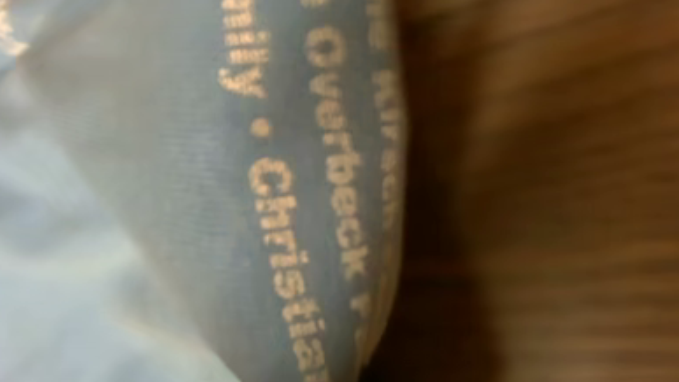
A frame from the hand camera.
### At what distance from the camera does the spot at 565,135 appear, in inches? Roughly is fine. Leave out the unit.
6

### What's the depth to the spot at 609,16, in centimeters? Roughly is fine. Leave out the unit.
13

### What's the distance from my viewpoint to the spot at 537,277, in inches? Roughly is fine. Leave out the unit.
6

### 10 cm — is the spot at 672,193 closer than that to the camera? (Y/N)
N

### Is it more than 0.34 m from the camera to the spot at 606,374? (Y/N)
N

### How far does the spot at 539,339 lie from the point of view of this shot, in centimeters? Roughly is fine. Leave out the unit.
16

